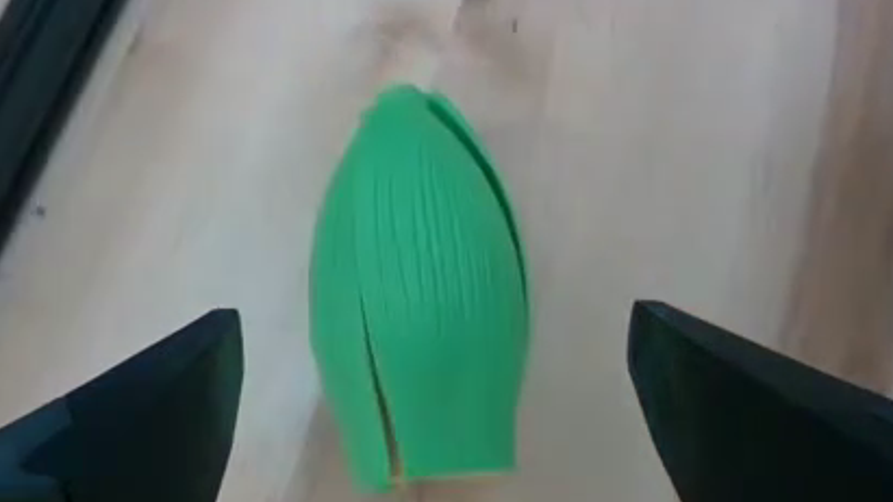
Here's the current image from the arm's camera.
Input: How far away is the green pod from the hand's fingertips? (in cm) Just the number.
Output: 3.1
